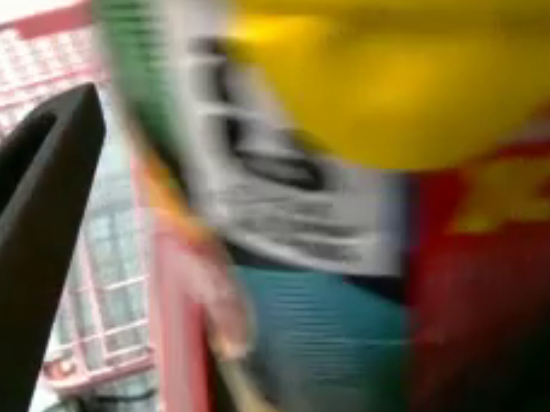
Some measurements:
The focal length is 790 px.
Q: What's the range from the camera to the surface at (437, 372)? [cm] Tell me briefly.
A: From where the picture was taken, the surface at (437, 372) is about 8.0 centimeters away.
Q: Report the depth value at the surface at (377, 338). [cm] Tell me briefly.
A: Relative to the camera, the surface at (377, 338) sits at a depth of 7.5 centimeters.
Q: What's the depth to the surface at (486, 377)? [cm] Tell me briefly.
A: The range from the camera to the surface at (486, 377) is 8.2 centimeters.
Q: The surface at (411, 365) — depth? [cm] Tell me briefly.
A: In this image, the depth of the surface at (411, 365) is roughly 7.9 centimeters.
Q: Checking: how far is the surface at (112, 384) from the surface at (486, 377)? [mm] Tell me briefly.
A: Measured in 3D, the distance from the surface at (112, 384) to the surface at (486, 377) is 1239 millimeters.
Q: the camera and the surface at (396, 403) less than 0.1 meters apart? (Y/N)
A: Y
